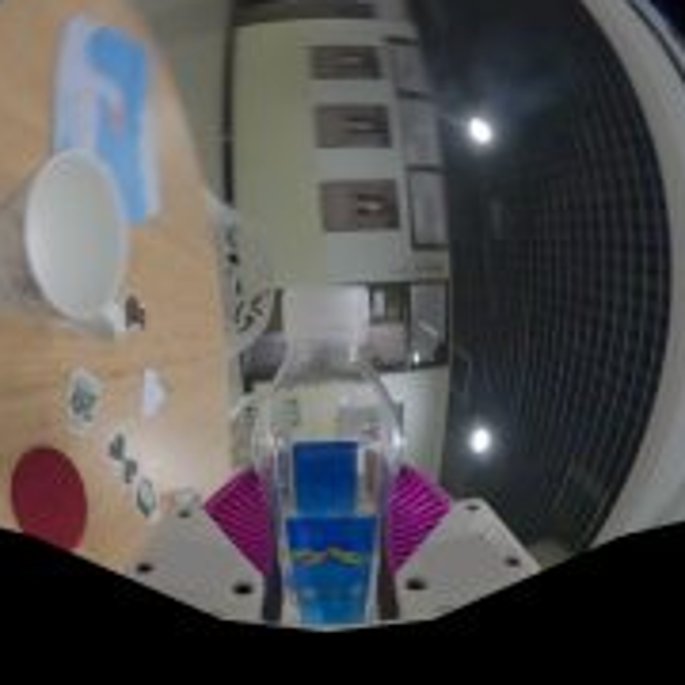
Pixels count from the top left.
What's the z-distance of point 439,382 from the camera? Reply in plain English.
I'd estimate 4.38 m.
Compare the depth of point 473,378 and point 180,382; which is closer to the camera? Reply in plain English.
Point 180,382.
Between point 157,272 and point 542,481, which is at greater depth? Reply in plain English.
Point 542,481 sits farther back.
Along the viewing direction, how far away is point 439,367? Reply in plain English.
Roughly 4.34 m.
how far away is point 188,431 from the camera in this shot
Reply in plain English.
Roughly 0.48 m from the viewpoint.
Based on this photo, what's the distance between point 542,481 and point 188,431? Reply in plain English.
~2.67 m
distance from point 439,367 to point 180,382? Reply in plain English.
That's roughly 4.17 m.
